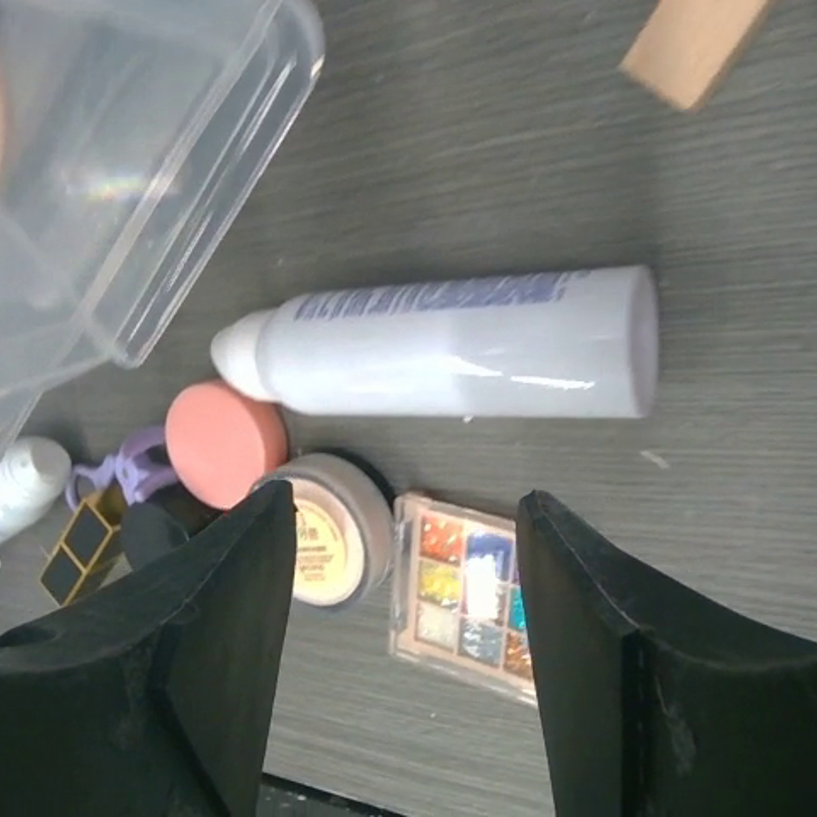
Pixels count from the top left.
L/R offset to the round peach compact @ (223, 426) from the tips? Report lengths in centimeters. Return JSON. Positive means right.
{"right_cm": -7.6}
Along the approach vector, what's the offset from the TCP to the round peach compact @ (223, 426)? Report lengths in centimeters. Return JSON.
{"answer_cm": 11.0}
